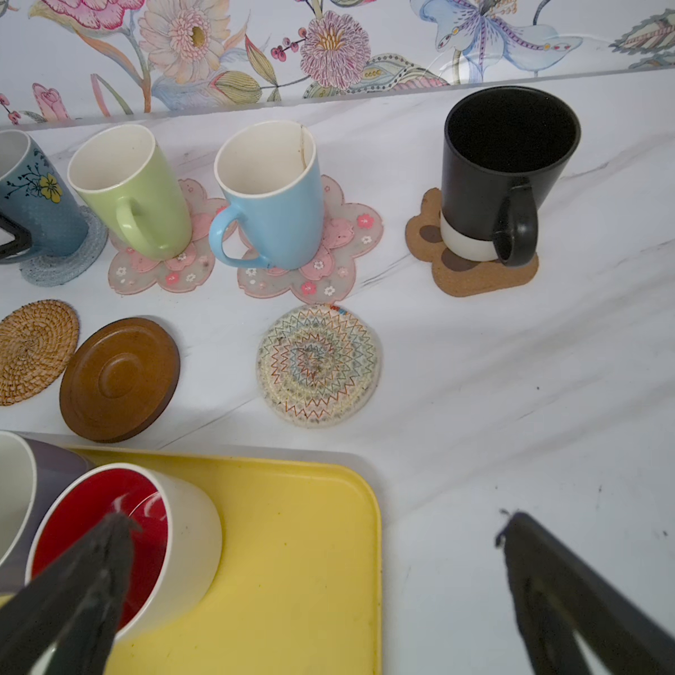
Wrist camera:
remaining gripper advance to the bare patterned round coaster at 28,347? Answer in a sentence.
The bare patterned round coaster at 28,347 lies ahead of the gripper tips, along the gripper axis, by 26.8 cm.

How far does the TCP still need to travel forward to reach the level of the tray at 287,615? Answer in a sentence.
The gripper's remaining advance to be level with the tray is 7.6 cm.

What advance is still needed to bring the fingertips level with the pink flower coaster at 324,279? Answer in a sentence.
Along the tool axis, the pink flower coaster at 324,279 sits beyond the tool tip by 27.8 cm.

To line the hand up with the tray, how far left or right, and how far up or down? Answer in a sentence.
You point straight at the tray after moving 1.4 cm left and 18.4 cm down.

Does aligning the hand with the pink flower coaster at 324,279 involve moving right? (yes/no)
yes

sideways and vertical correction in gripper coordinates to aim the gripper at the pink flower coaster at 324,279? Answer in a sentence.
In the tool frame, pointing the fingers straight at the pink flower coaster at 324,279 calls for a shift of 1.6 cm right and 4.5 cm down.

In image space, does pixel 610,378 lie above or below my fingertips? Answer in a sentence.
In the image, pixel 610,378 is above the fingertips.

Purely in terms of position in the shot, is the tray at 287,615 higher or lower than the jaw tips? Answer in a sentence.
In the shot, the tray at 287,615 appears lower than the jaw tips.

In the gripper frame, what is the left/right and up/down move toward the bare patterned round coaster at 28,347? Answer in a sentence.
The alignment correction needed for the bare patterned round coaster at 28,347 in the end effector's frame is 28.0 cm left and 10.8 cm down.

